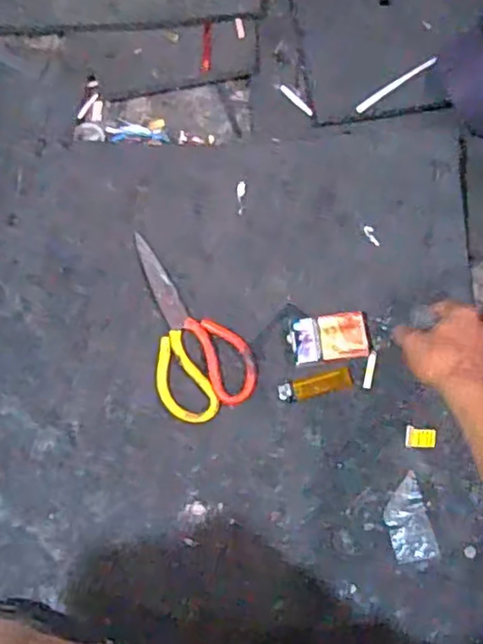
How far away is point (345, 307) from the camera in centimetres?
72.6

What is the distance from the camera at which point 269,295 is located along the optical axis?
73.8 centimetres

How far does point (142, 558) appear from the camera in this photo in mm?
687

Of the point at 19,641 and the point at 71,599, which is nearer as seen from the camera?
the point at 19,641

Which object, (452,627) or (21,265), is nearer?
(452,627)

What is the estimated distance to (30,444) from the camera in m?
0.717

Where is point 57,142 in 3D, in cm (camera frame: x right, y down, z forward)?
(-22.1, -21.8, 78.7)

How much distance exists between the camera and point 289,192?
2.496 feet

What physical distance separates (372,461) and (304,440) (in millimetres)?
79

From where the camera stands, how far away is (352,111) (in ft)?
2.499

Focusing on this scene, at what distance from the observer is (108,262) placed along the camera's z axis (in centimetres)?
76.0

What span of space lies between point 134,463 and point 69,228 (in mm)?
287

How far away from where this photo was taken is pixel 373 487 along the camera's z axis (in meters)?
0.666

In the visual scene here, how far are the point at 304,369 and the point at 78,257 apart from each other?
29.9 cm

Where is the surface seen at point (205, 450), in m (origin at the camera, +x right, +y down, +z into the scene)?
(-0.039, 0.145, 0.705)

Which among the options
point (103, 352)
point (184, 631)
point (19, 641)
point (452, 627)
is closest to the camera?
point (19, 641)

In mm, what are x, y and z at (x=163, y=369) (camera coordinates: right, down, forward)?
(-88, 56, 729)

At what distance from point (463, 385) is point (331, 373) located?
0.725ft

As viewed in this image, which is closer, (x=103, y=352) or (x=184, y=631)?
(x=184, y=631)

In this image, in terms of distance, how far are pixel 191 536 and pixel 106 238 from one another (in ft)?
1.180

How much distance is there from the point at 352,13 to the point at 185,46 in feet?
0.708

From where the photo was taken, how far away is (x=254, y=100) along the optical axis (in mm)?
791

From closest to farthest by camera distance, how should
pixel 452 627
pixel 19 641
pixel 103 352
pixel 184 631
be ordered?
pixel 19 641, pixel 452 627, pixel 184 631, pixel 103 352
